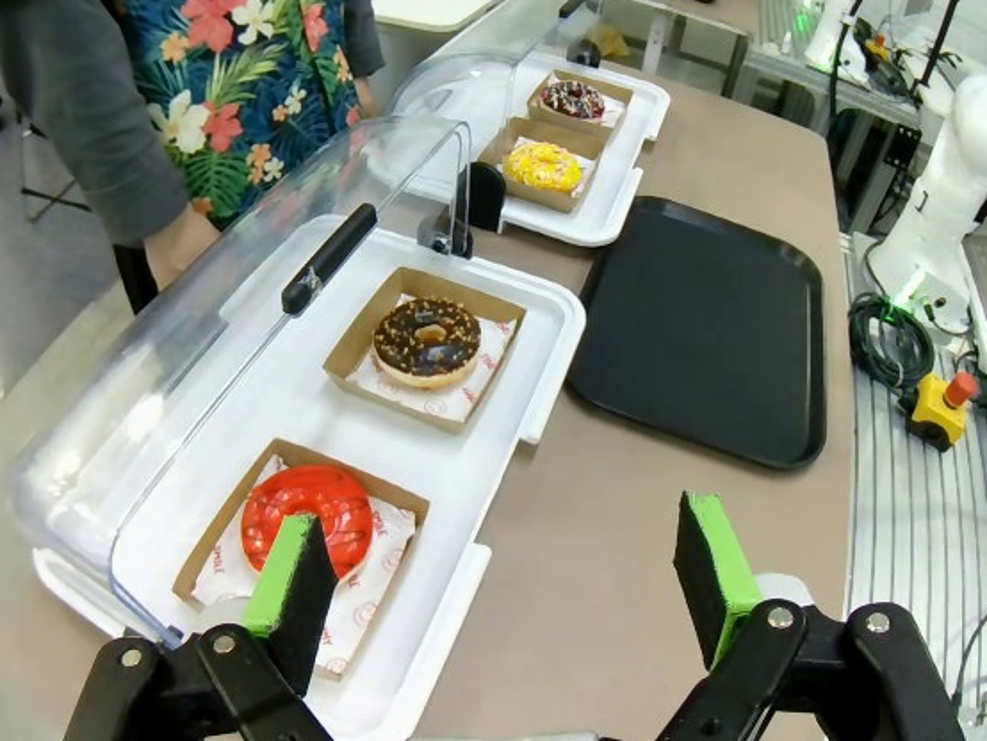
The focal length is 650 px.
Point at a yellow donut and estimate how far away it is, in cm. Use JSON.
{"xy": [535, 164], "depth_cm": 74.3}
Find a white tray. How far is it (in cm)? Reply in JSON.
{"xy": [595, 223], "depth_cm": 71.9}
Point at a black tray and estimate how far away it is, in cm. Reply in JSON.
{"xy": [702, 342], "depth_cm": 61.9}
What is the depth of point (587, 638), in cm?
41.6
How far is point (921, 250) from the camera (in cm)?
86.5
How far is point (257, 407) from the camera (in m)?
0.521
